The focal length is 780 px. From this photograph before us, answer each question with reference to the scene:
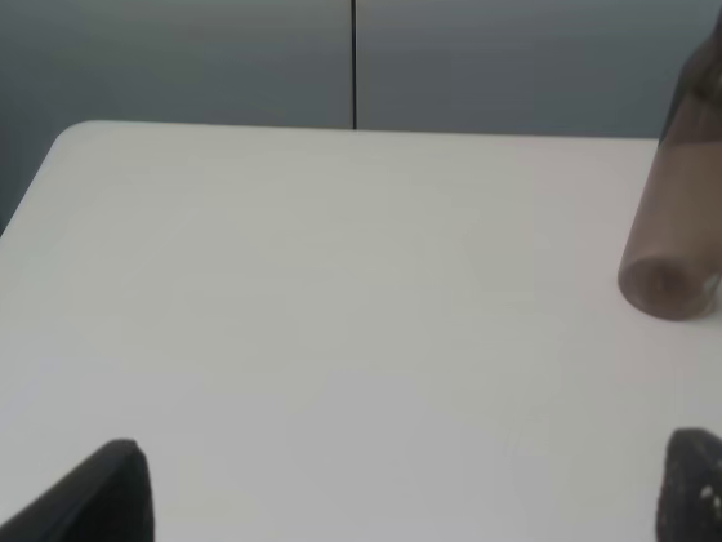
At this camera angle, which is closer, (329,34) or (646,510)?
(646,510)

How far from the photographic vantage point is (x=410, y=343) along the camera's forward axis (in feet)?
1.647

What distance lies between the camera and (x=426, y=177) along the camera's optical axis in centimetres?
62.8

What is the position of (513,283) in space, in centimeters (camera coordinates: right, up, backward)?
(10.6, -0.8, -54.3)

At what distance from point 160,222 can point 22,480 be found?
0.217m

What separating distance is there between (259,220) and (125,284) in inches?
4.29

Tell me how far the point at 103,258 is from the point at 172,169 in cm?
10.7

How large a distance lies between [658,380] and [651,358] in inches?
0.68

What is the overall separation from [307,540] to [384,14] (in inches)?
19.94

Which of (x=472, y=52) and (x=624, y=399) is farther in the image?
(x=472, y=52)

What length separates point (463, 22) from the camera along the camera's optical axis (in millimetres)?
740

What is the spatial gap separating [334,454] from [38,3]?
1.746 feet

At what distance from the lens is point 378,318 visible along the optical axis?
20.38 inches

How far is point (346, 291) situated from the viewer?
53.5cm

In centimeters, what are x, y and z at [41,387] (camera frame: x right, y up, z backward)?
(-18.9, -6.9, -47.0)

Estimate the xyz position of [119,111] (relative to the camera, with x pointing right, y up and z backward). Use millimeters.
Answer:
(-245, 161, -800)

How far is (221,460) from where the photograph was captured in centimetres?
43.5

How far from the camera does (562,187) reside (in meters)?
0.620

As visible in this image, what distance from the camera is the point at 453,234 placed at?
579mm

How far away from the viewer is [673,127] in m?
0.451

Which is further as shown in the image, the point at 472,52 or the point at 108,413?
the point at 472,52
